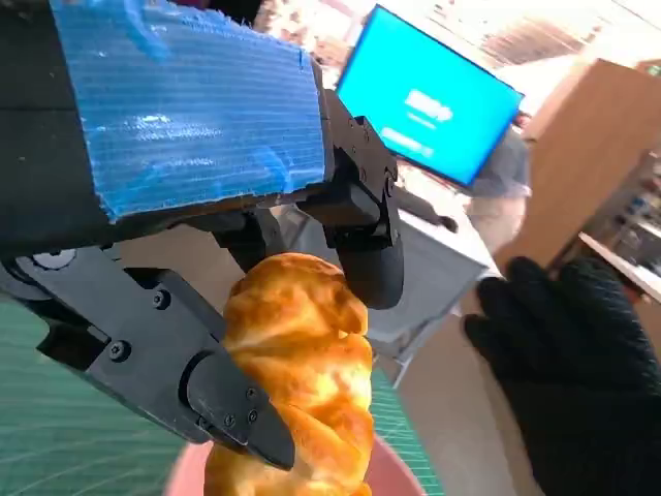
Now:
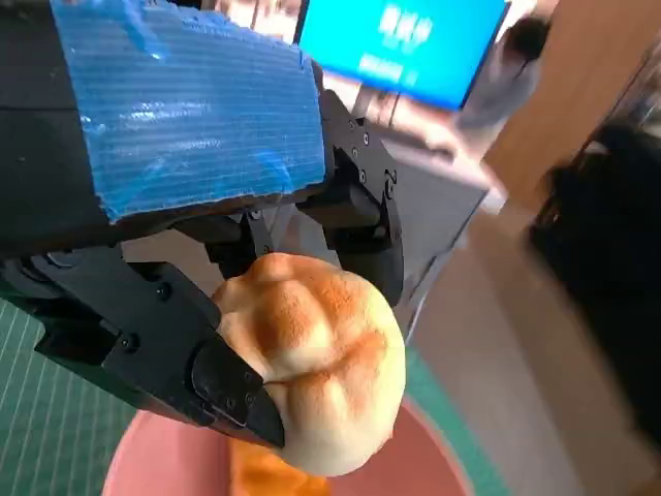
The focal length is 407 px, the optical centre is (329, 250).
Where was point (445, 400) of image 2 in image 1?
[426, 463]
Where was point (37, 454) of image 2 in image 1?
[81, 460]
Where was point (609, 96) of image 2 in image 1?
[607, 188]
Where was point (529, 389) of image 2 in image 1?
[502, 462]
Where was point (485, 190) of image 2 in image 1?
[483, 266]
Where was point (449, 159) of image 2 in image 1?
[453, 231]
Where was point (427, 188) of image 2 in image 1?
[429, 256]
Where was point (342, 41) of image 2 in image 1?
[369, 111]
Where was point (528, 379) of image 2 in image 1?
[502, 452]
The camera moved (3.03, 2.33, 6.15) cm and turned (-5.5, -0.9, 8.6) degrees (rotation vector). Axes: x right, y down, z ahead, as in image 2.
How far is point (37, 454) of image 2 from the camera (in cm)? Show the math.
Same point in image 1: (81, 460)
Lens distortion: small
With the camera's turn undone = (81, 460) rotated by (5.5, 0.9, -8.6) degrees = (130, 443)
Disparity in x = 130 - 37 = 93 px
Pixels from centre = 130 - 329 = -199 px
Depth = (focal length * move right - pixels from centre * move ahead) / disparity = (407 * 3.03 - (-199) * 6.15) / 93 = (1233.21 - (-1223.85)) / 93 = 2457.06 / 93 = 26.4 cm
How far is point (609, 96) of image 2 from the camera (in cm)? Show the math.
Same point in image 1: (607, 188)
Lens distortion: small
With the camera's turn undone = (607, 188) rotated by (5.5, 0.9, -8.6) degrees = (608, 103)
Disparity in y = 103 - 96 = 7 px, too small to triangulate
Depth by eye ~ 274.2 cm
